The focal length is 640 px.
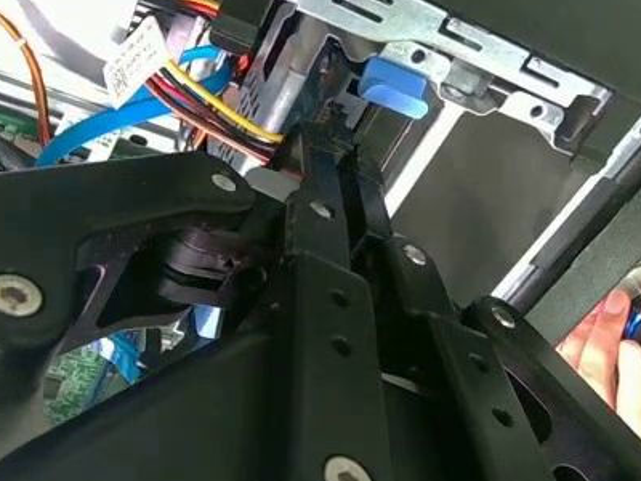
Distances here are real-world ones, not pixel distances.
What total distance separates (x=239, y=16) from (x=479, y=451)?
90 mm

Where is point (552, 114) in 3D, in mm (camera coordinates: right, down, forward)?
(58, -32, 162)

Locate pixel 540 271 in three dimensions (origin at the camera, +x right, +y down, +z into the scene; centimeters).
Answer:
(6.1, 0.9, 18.1)

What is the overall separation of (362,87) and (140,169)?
0.220 ft

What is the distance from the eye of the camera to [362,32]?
13.1cm

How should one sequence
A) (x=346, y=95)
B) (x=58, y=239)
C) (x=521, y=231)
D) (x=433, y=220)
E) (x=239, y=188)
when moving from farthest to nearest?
(x=433, y=220)
(x=521, y=231)
(x=346, y=95)
(x=239, y=188)
(x=58, y=239)

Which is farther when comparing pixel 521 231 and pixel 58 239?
pixel 521 231

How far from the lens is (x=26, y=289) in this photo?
0.07 metres

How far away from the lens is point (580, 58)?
0.447ft

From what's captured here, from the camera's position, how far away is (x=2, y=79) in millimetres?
285

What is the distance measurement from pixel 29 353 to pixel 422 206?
22.5cm

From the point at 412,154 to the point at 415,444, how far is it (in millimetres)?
99

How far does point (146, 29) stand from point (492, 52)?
0.08 meters

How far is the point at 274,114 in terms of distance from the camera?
0.531ft

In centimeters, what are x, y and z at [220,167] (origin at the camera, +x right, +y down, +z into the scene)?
(-1.8, -1.3, 11.4)

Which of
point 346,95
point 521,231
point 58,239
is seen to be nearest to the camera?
point 58,239

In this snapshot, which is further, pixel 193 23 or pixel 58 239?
pixel 193 23

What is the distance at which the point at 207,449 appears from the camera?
0.226ft

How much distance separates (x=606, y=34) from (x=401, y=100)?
4.5cm

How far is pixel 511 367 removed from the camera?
113 mm

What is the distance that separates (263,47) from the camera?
19.8 cm

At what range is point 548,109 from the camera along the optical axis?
161mm

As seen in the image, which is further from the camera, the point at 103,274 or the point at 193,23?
the point at 193,23
